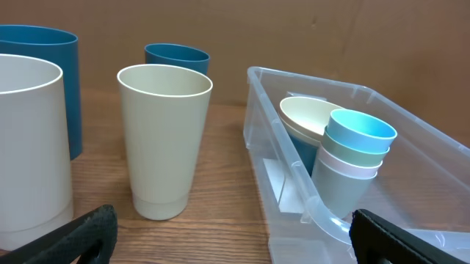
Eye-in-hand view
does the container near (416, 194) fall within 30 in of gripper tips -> Yes.
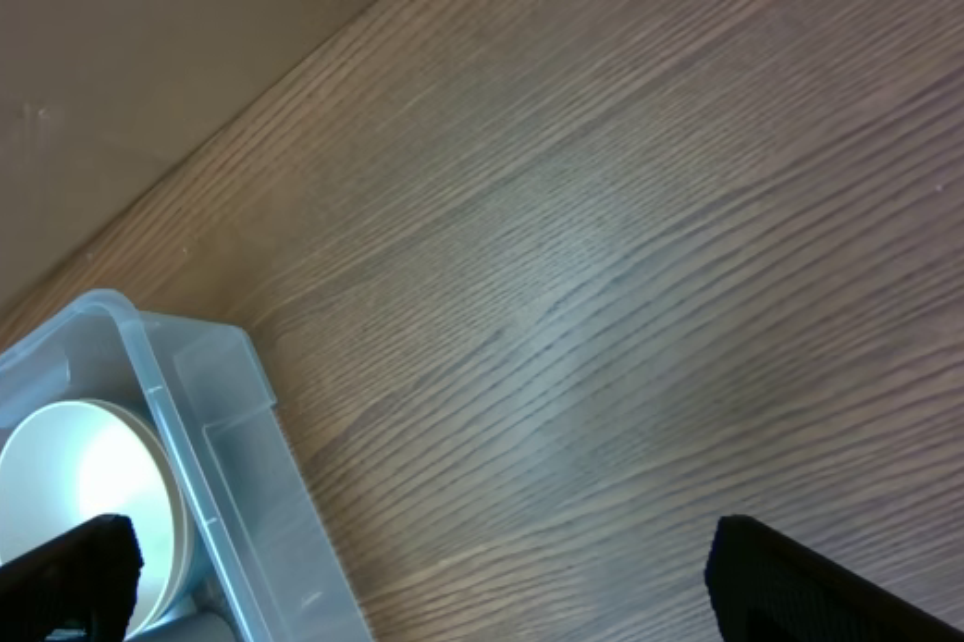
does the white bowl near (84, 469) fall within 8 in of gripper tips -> No.
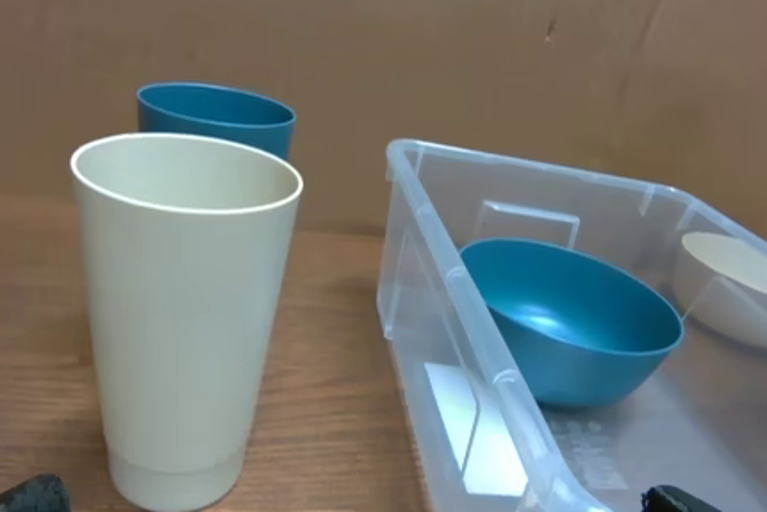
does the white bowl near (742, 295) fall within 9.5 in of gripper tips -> No.
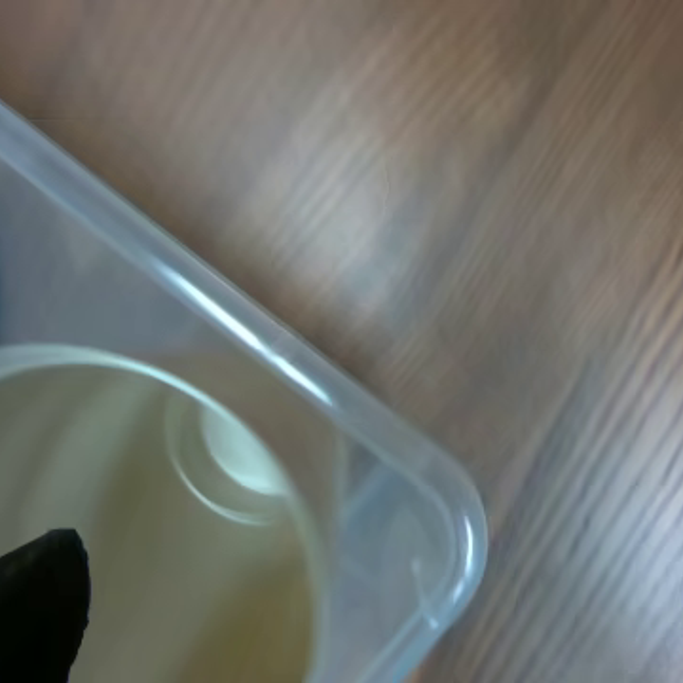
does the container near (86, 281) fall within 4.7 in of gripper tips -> No.
